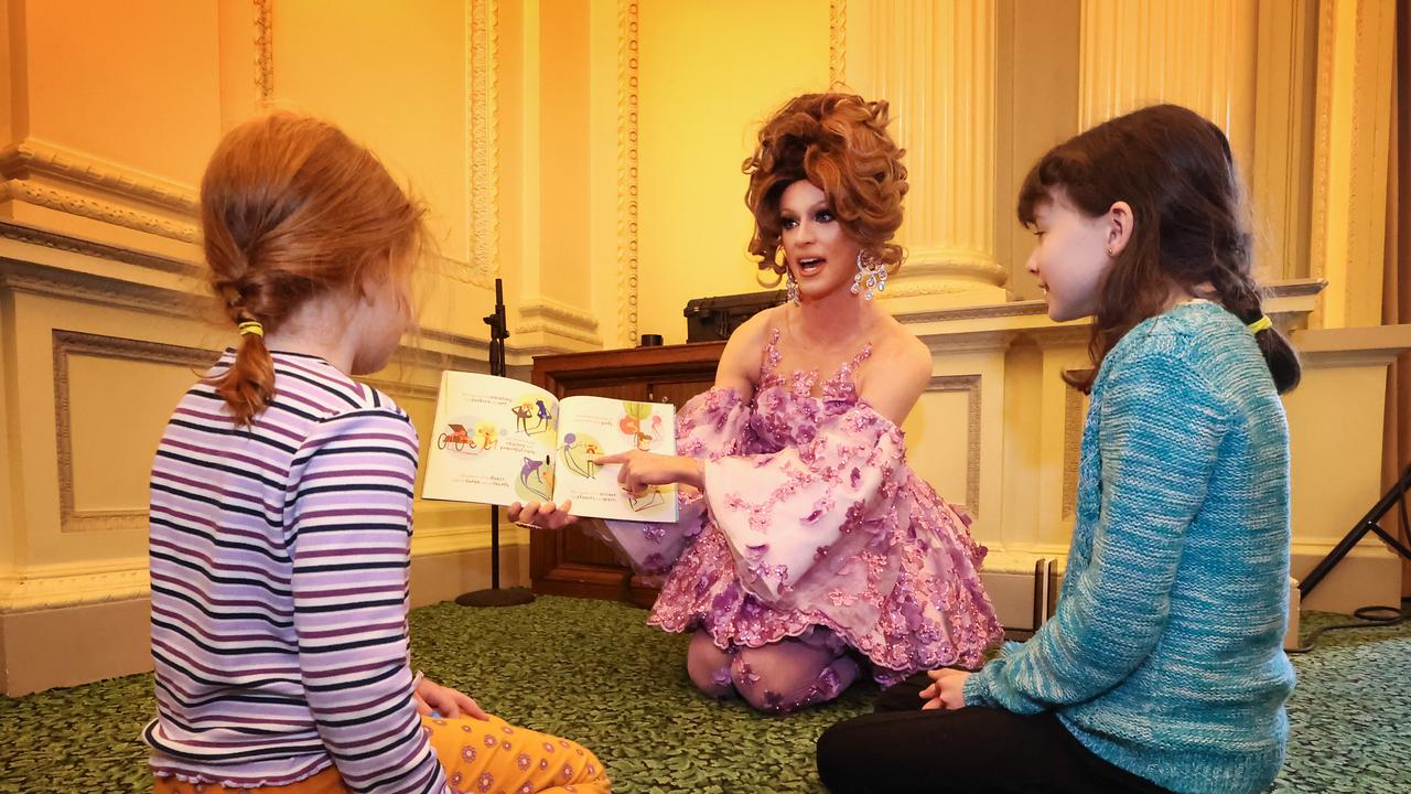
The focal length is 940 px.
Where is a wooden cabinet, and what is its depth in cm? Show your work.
Position in the image: (620, 382)
Endpoints: (569, 593), (645, 347)
Size in the image = √((645 - 569)² + (593 - 347)²) = 257 px
Physical size ≈ 78.6 cm
Distance = focal length × physical size / size in the image = 940 × 78.6 / 257 = 287.5 cm
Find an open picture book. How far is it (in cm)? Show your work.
Position in the image: (544, 448)
Endpoints: (433, 431), (674, 453)
Size in the image = √((674 - 433)² + (453 - 431)²) = 242 px
Physical size ≈ 38.8 cm
Distance = focal length × physical size / size in the image = 940 × 38.8 / 242 = 150.7 cm
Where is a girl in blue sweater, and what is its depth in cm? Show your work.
Position in the image: (1140, 506)
Endpoints: (1084, 789), (1208, 121)
Size in the image = √((1208 - 1084)² + (789 - 121)²) = 679 px
Physical size ≈ 79.0 cm
Distance = focal length × physical size / size in the image = 940 × 79.0 / 679 = 109.4 cm
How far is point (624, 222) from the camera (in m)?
3.632
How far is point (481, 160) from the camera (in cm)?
317.3
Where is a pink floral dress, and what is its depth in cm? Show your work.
Position in the image: (812, 530)
Endpoints: (678, 451), (1002, 632)
Size in the image = √((1002 - 678)² + (632 - 451)²) = 371 px
Physical size ≈ 68.2 cm
Distance = focal length × physical size / size in the image = 940 × 68.2 / 371 = 172.8 cm
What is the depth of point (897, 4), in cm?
284.3
